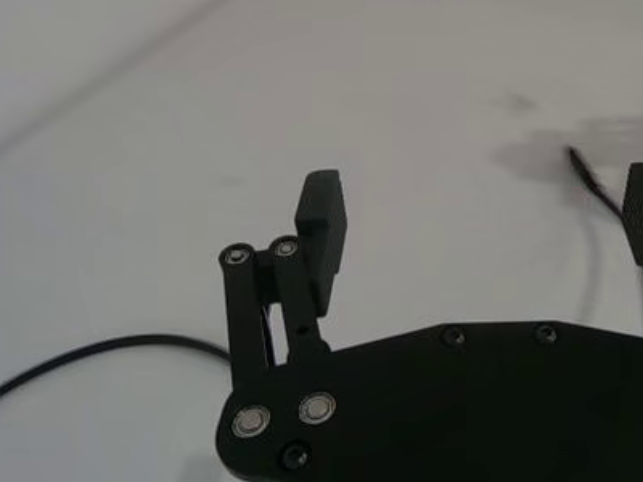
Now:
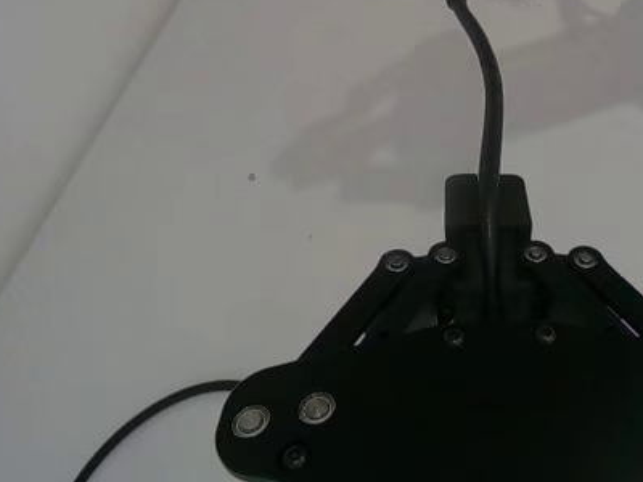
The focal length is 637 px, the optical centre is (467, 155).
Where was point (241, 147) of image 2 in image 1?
[228, 153]
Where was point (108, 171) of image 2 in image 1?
[76, 136]
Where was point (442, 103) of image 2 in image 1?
[432, 171]
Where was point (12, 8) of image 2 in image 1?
out of view
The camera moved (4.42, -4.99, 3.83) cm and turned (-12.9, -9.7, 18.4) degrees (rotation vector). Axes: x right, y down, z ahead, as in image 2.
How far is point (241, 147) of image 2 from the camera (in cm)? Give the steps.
Same point in image 1: (228, 153)
Lens distortion: small
Without the rotation = (228, 153) rotated by (12.9, 9.7, -18.4) degrees = (330, 70)
Parallax in x = 330 − 241 = 89 px
Pixels from centre = 330 − 467 = -137 px
Depth = (focal length × move right − pixels from centre × move ahead) / parallax = (637 × 4.42 − (-137) × 3.83) / 89 = (2815.54 − (-524.71)) / 89 = 3340.25 / 89 = 37.5 cm
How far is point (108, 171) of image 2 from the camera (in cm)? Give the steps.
Same point in image 1: (76, 136)
Lens distortion: small
Without the rotation = (76, 136) rotated by (12.9, 9.7, -18.4) degrees = (198, 100)
Parallax in x = 198 − 108 = 90 px
Pixels from centre = 198 − 467 = -269 px
Depth = (focal length × move right − pixels from centre × move ahead) / parallax = (637 × 4.42 − (-269) × 3.83) / 90 = (2815.54 − (-1030.27)) / 90 = 3845.81 / 90 = 42.7 cm
